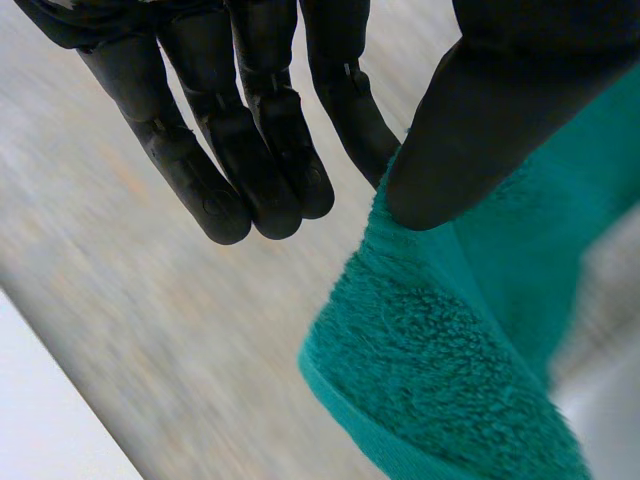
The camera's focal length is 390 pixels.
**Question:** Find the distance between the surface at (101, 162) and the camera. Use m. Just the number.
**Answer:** 0.535

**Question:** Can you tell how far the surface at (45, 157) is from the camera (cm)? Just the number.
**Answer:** 53.9

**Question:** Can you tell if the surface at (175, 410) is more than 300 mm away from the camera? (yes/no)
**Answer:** yes

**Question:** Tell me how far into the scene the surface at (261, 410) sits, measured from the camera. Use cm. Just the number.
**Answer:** 51.1

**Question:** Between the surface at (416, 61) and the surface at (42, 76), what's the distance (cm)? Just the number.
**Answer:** 51.4

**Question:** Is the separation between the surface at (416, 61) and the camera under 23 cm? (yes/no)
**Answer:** no

